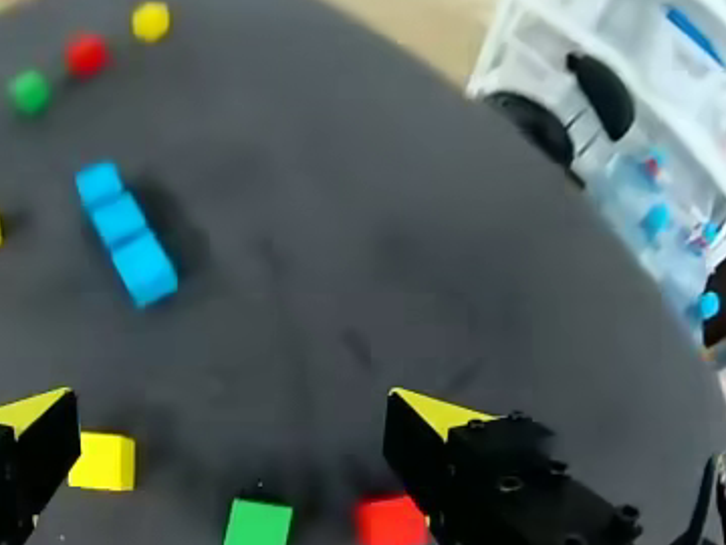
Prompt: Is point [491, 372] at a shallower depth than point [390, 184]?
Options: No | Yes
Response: Yes

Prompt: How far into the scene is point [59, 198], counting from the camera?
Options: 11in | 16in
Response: 11in

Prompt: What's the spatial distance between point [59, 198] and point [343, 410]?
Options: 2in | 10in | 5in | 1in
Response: 10in

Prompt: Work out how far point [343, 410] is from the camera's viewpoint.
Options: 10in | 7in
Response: 10in

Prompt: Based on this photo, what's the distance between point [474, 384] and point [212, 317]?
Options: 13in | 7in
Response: 7in

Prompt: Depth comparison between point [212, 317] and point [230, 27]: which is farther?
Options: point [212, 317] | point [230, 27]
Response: point [230, 27]

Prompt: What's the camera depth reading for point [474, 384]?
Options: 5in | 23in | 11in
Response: 11in

